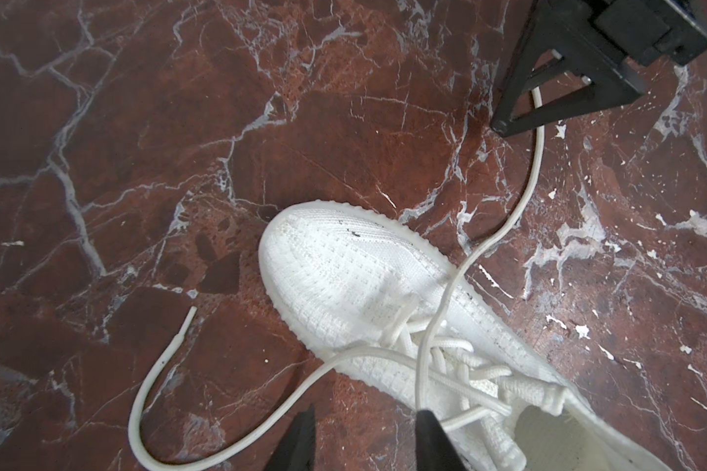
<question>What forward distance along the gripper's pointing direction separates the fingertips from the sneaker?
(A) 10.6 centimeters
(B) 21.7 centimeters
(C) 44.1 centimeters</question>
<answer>(A)</answer>
